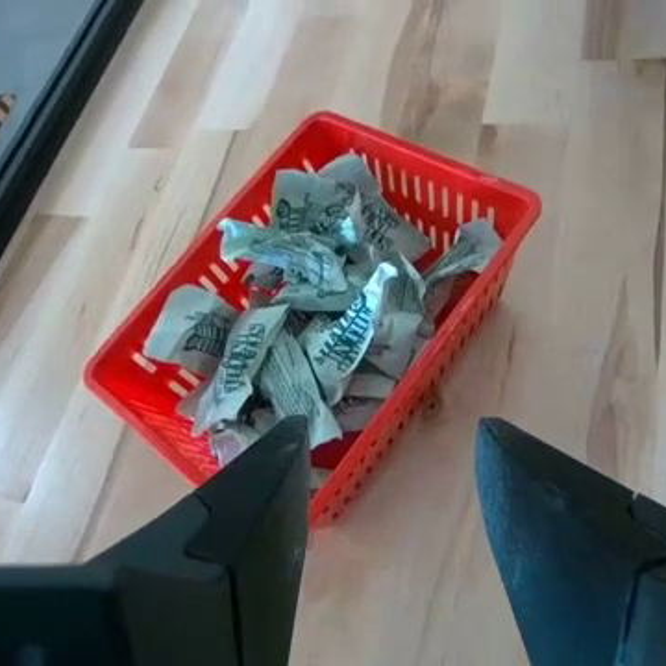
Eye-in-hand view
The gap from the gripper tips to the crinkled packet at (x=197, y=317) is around 0.15 meters.
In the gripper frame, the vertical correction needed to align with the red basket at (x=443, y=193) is 0.03 meters up.
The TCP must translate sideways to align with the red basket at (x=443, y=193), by 0.03 meters to the right.
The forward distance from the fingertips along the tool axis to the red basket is 0.15 meters.
